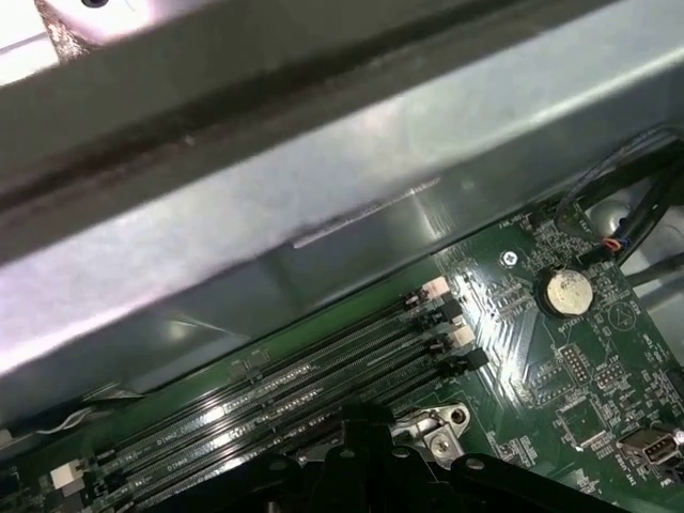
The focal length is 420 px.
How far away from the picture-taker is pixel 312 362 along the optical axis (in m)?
0.173

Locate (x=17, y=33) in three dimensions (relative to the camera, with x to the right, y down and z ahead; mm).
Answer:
(-175, -123, 227)

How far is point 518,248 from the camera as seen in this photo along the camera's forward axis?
0.188 metres

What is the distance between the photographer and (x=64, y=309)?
1.11 inches

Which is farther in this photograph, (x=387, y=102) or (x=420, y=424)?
(x=420, y=424)

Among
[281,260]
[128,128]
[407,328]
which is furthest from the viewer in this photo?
[407,328]

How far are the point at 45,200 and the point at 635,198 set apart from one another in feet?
0.819

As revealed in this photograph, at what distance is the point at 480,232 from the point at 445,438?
0.291 feet

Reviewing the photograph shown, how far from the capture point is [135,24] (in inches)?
7.99

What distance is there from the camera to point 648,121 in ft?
0.477

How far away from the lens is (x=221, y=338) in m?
0.162

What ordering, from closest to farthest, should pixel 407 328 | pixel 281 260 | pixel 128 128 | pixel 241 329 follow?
pixel 128 128, pixel 281 260, pixel 241 329, pixel 407 328

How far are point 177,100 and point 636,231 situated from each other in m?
0.230

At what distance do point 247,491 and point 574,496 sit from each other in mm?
74

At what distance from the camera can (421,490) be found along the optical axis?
9.1cm

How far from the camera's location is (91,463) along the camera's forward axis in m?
0.152

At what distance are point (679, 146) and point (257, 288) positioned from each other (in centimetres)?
22.9

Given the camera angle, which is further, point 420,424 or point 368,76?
point 420,424

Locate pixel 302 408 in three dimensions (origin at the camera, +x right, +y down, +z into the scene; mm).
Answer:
(-16, 59, 169)

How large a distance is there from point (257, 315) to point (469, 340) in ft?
0.266

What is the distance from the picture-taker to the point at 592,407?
0.176m

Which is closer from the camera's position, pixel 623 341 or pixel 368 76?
pixel 368 76

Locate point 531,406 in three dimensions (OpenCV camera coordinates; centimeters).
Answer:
(7.9, 6.0, 17.5)
